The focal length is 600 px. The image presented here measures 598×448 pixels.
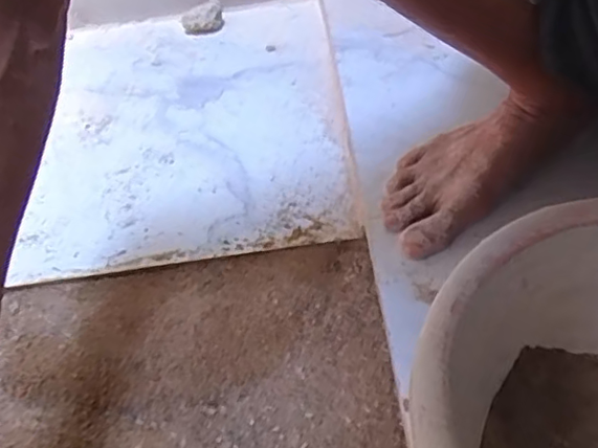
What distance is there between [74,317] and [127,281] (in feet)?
0.182

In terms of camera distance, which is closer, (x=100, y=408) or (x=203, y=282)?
(x=100, y=408)

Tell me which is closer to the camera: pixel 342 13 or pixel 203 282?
pixel 203 282

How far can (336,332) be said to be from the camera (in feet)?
1.734

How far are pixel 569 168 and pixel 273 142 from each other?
12.68 inches

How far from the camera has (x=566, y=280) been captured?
0.360 meters

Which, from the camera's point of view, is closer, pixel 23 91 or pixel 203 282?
pixel 23 91

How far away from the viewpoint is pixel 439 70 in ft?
2.247

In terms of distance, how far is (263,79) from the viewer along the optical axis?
0.773 meters

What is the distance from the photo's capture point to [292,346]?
528 millimetres

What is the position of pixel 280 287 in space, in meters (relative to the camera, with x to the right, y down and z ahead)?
(-0.016, 0.059, 0.566)

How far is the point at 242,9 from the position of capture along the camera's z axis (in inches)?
34.05

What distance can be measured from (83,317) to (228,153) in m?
0.231

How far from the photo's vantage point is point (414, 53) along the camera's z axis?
70.6cm

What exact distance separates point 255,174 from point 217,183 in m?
0.042

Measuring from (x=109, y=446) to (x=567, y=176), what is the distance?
1.563ft

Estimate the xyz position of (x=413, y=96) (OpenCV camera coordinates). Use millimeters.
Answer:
(130, -144, 661)

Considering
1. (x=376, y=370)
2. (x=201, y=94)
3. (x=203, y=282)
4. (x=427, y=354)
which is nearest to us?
(x=427, y=354)

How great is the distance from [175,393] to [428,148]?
0.319 meters

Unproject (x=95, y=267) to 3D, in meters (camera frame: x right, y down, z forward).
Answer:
(-0.195, 0.041, 0.605)

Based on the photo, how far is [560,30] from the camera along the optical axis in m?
0.393

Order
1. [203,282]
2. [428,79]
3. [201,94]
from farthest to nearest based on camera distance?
[201,94]
[428,79]
[203,282]

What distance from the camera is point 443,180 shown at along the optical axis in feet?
1.759
